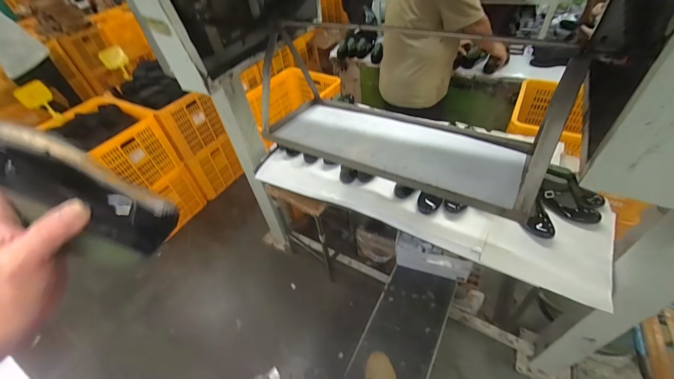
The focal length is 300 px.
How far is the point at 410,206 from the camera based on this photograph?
40.90 inches

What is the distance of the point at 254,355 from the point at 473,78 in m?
1.846

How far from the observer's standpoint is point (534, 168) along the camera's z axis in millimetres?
583

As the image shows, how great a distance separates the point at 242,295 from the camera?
1.652 m

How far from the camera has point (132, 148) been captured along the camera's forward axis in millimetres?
1622

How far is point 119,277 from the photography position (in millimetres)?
1716

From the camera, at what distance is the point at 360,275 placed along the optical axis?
161.7 centimetres

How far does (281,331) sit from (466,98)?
1.654m

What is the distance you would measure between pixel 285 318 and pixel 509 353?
1.009 metres

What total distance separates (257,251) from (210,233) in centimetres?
36.4

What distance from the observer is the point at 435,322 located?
1.128 metres

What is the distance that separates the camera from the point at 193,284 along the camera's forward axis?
68.46 inches

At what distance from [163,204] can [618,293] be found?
1.109 metres

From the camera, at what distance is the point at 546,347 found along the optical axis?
1117 millimetres

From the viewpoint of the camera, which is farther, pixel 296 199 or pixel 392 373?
pixel 296 199

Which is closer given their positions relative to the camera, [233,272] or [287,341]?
[287,341]

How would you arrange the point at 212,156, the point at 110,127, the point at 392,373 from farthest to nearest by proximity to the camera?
the point at 212,156 → the point at 110,127 → the point at 392,373

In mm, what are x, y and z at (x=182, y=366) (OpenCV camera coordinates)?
(-772, 881, 1482)

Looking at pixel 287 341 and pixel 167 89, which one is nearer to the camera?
pixel 287 341

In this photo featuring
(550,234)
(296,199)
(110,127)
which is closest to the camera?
(550,234)

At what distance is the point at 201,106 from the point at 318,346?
1567 millimetres

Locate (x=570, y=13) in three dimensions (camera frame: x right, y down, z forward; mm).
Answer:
(1571, -1184, 2002)

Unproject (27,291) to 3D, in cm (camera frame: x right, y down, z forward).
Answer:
(-25.8, 8.5, 24.8)
